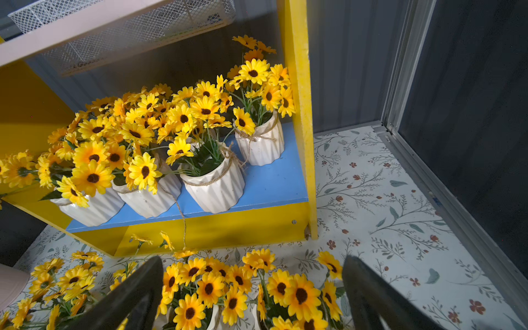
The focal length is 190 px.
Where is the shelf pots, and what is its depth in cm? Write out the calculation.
Position in the image: (217, 189)
Edges: (192, 197), (241, 175)
Size in the image = √((241 - 192)² + (197 - 175)²) = 54 px
Actual size ≈ 8.4 cm
Depth = focal length × actual size / size in the image = 190 × 8.4 / 54 = 29.6 cm
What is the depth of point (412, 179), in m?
0.422
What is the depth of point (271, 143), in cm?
33.4
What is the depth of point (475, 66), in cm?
32.7
